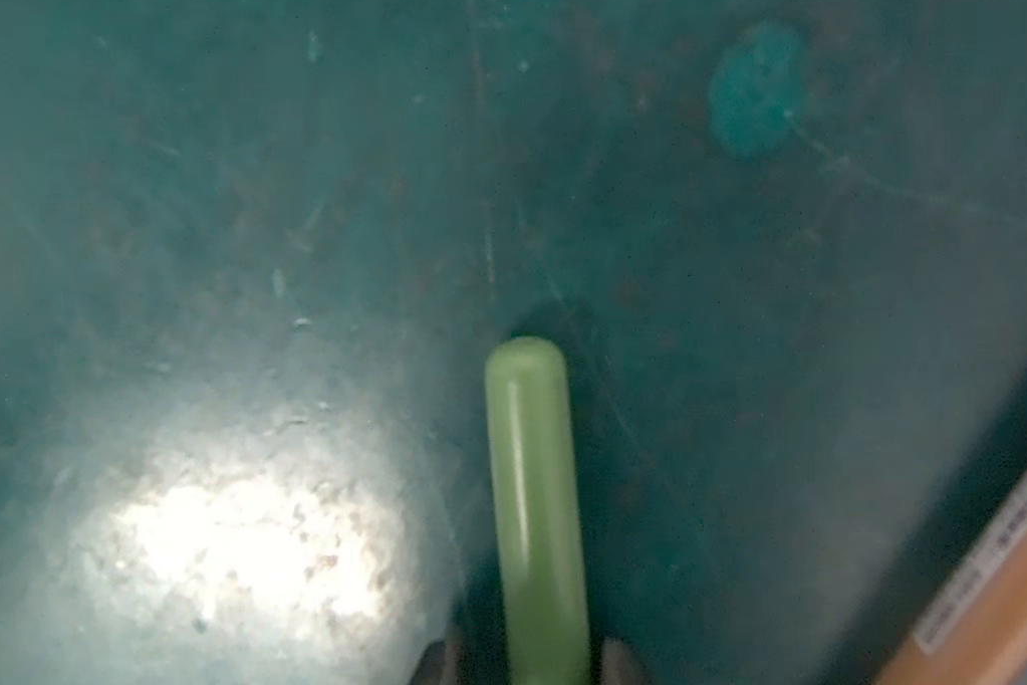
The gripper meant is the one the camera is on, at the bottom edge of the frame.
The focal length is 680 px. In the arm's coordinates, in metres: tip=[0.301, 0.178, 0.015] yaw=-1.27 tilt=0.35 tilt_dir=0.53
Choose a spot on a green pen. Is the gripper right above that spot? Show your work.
Green pen: pixel (533, 464)
Spot straight below the gripper: (522, 681)
Offset right in the image ≈ 0.002 m
Offset up in the image ≈ 0.032 m
Image right, in the arm's axes = (cos(yaw), sin(yaw)) = (cos(-1.27), sin(-1.27)) = (0.296, -0.955)
Image up, in the arm's axes = (-sin(yaw), cos(yaw)) = (0.955, 0.296)
Move = offset right × image right + offset up × image up = 0.002 × (0.296, -0.955) + 0.032 × (0.955, 0.296) = (0.031, 0.008) m
New position = tip + move = (0.301, 0.178) + (0.031, 0.008) = (0.332, 0.186) m
Length of the move = √(0.031² + 0.008²) = 0.032 m
Lined up (within 0.02 m)? 0.032 ≥ 0.02, so no
